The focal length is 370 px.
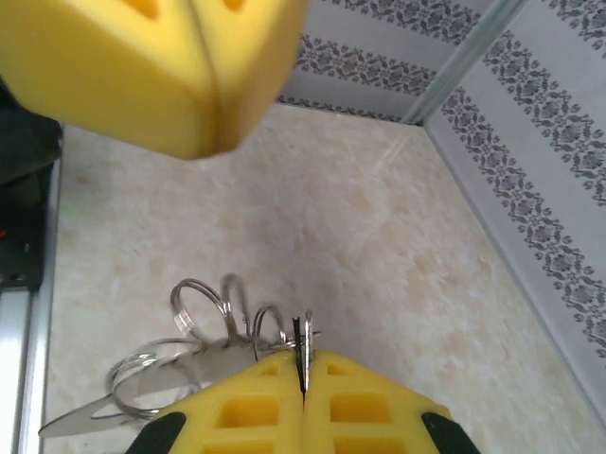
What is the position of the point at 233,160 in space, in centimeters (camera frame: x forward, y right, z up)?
(56.5, -10.6, 10.7)

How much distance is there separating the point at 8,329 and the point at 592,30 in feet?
2.921

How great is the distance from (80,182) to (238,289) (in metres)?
0.230

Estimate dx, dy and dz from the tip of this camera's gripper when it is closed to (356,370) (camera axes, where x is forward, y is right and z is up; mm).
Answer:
(-13, 11, 5)

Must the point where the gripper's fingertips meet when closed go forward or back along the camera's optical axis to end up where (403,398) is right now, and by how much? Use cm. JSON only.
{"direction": "back", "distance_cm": 2.6}

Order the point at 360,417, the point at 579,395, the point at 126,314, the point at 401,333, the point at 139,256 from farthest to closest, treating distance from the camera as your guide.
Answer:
the point at 579,395
the point at 401,333
the point at 139,256
the point at 126,314
the point at 360,417

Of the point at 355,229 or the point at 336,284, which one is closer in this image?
the point at 336,284

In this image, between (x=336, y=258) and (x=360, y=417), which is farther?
(x=336, y=258)

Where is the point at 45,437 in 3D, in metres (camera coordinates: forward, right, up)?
(0.303, -0.212, -0.170)

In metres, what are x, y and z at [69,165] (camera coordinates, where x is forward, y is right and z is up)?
(0.450, -0.285, 0.079)

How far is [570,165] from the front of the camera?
632 millimetres

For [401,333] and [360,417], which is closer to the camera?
[360,417]

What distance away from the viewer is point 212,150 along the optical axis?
50 mm

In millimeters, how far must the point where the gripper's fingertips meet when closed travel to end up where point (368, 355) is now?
403

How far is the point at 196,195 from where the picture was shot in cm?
50.1

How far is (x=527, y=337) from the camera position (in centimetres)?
60.5

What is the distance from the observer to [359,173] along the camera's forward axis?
0.670 m

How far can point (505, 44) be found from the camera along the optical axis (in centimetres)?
73.2

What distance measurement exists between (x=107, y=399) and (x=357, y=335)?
28.7 cm

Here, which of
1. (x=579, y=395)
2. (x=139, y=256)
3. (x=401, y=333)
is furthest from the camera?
(x=579, y=395)

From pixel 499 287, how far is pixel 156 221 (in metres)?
0.568

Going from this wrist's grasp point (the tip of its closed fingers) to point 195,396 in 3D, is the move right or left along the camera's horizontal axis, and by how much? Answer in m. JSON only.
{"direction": "left", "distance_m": 0.021}

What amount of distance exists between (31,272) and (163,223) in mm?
143

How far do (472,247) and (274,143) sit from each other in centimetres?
40.6

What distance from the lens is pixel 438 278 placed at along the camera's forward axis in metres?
0.599

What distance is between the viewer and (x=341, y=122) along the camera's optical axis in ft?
2.428

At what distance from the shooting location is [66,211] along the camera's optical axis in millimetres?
417
